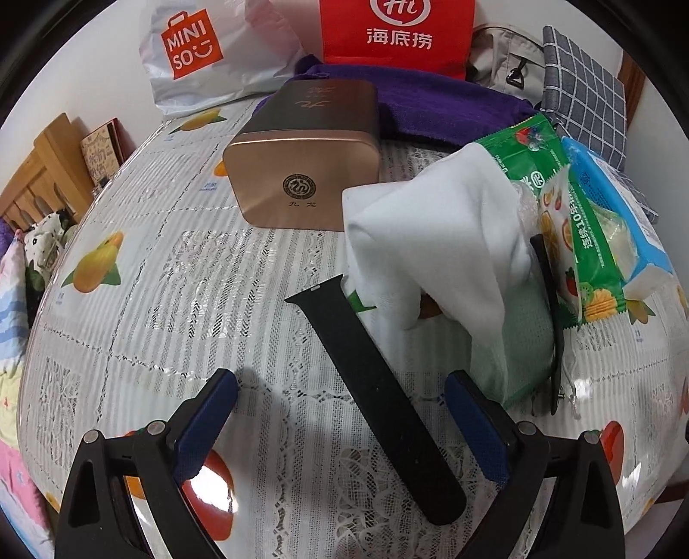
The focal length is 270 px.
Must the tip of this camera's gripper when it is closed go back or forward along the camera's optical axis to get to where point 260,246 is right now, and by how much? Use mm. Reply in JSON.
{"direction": "forward", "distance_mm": 23}

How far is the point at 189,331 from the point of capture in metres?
0.13

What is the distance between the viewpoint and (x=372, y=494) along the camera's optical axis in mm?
90

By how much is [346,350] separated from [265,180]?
0.10 metres

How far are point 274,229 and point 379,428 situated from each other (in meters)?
0.13

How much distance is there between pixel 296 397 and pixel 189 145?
0.29 metres

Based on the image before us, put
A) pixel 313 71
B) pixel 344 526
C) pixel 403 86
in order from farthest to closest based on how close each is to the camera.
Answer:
pixel 403 86
pixel 313 71
pixel 344 526

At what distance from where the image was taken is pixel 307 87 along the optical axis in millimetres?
146

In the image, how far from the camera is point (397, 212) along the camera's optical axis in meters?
0.08

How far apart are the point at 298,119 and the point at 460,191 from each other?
0.09 meters

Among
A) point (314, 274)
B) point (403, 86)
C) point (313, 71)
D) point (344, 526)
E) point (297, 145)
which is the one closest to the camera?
point (344, 526)

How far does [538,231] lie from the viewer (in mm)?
90

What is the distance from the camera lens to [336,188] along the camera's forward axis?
0.425ft

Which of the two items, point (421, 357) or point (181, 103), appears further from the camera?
point (181, 103)

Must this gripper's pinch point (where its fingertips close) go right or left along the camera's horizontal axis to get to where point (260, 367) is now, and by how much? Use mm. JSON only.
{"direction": "left", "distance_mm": 37}

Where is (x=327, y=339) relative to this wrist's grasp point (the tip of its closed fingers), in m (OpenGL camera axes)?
(-0.006, 0.016, 0.008)

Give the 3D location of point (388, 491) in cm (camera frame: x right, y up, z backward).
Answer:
(2.1, -8.3, -9.0)

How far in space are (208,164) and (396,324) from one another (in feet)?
0.73

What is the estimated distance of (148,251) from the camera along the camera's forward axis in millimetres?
155

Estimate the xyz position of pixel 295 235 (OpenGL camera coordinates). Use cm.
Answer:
(-2.7, 3.8, -15.6)

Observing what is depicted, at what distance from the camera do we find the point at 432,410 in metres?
0.11

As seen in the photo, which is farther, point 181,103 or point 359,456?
point 181,103

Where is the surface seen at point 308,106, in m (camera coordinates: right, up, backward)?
(-0.018, 0.112, -0.124)

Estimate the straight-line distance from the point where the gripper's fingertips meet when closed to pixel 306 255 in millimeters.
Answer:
65

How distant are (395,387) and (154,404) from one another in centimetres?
12.3

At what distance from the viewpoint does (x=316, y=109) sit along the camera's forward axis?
0.12 metres

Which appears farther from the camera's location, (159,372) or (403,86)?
(403,86)
